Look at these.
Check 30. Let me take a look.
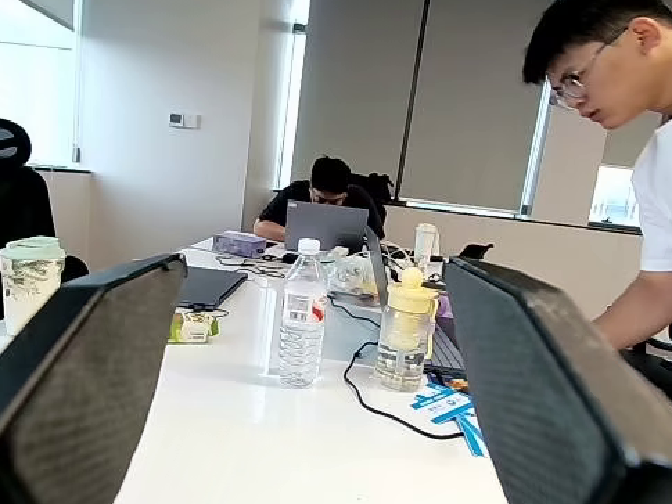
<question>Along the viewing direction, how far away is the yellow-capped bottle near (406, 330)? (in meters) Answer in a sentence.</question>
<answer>The camera sees the yellow-capped bottle near (406, 330) at a depth of 0.638 m.</answer>
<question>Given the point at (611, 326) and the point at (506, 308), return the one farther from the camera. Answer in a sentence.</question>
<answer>For the point at (611, 326) versus the point at (506, 308), the deeper object is the point at (611, 326).</answer>
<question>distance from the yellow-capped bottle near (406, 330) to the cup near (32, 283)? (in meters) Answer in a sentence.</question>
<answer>The distance separating the yellow-capped bottle near (406, 330) and the cup near (32, 283) is roughly 0.575 m.</answer>
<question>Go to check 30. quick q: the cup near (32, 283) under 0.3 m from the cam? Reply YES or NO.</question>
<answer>NO</answer>
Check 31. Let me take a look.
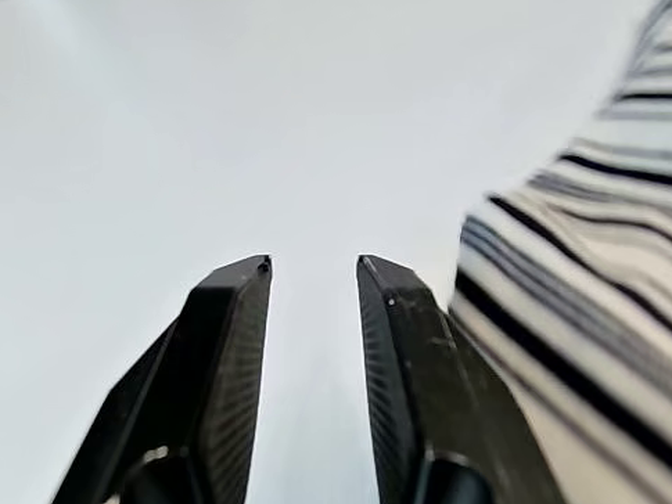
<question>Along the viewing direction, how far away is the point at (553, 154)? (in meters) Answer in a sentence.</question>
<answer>Seen from the camera, the point at (553, 154) lies at a depth of 0.162 m.</answer>
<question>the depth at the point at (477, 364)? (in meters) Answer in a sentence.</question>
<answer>The camera sees the point at (477, 364) at a depth of 0.061 m.</answer>
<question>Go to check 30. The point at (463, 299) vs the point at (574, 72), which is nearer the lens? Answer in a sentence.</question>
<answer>In the depth comparison of the point at (463, 299) and the point at (574, 72), the closer one is the point at (463, 299).</answer>
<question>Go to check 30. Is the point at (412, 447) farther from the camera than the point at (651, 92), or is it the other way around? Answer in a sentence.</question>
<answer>Of the point at (412, 447) and the point at (651, 92), the one sitting further away is the point at (651, 92).</answer>
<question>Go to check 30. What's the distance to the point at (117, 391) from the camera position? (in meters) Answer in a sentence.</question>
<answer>Judging by eye, the point at (117, 391) is 0.070 m from the camera.</answer>
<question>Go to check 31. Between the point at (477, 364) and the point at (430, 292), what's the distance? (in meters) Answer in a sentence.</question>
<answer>The point at (430, 292) lies at a distance from the point at (477, 364) of about 0.016 m.</answer>
